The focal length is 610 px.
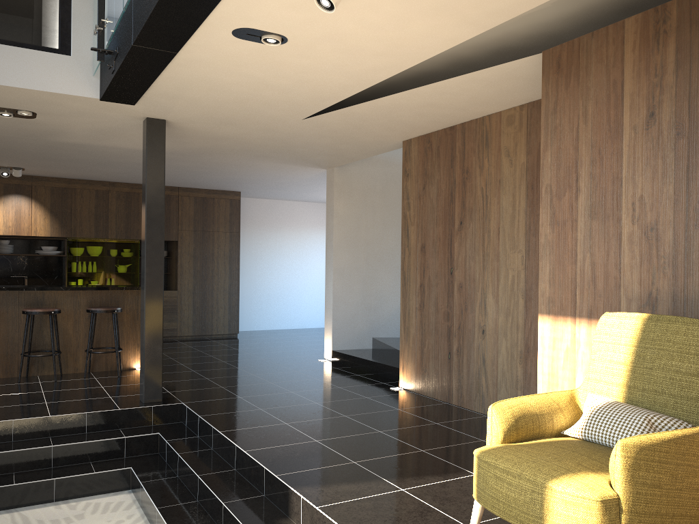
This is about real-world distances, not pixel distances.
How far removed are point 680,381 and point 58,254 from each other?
32.4ft

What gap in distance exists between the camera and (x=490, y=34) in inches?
173

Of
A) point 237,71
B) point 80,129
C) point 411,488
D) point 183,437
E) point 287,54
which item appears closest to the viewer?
point 411,488

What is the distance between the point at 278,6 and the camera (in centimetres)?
323

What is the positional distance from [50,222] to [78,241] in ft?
2.17

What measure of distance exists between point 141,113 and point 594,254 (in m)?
4.14

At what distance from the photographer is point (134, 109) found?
541cm

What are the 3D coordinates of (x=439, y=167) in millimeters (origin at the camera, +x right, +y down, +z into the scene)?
(896, -1026, 6039)

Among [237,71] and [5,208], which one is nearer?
[237,71]

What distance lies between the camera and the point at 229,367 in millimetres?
7798

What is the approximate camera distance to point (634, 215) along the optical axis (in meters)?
3.26

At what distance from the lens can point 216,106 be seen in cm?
528

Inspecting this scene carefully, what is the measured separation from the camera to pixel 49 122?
5.95 m

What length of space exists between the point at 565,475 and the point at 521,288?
284 cm

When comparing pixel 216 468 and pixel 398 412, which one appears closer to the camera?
pixel 216 468

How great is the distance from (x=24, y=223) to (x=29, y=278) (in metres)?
1.19

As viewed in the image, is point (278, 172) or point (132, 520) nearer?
point (132, 520)

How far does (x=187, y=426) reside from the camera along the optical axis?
18.3ft

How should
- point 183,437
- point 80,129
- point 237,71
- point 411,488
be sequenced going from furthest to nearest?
point 80,129, point 183,437, point 237,71, point 411,488

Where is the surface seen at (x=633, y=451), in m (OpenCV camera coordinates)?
(1.07, 0.68, 2.27)

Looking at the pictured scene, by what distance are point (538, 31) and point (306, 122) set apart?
2.31 m

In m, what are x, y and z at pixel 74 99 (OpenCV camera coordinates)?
(-2.32, -1.44, 5.10)

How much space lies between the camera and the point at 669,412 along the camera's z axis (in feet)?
8.97
